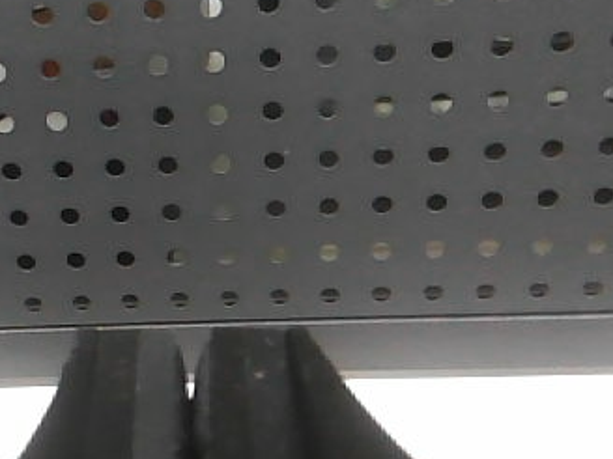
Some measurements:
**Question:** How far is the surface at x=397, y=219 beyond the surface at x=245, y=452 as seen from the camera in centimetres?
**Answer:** 19.8 centimetres

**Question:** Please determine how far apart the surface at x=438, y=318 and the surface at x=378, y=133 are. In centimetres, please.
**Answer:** 6.9 centimetres

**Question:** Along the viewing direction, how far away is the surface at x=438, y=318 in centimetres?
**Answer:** 30.6 centimetres

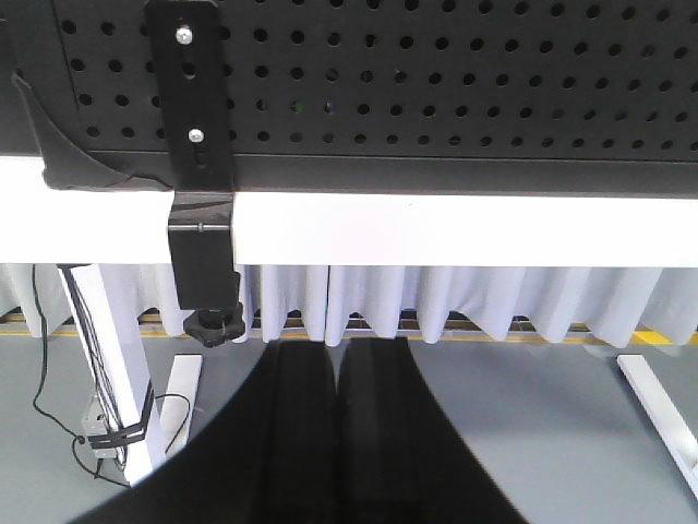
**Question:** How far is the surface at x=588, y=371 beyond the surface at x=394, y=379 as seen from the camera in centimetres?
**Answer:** 121.9 centimetres

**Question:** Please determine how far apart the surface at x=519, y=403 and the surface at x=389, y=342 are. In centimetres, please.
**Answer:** 124.4 centimetres

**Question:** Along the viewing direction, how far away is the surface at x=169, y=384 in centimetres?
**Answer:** 117.7 centimetres

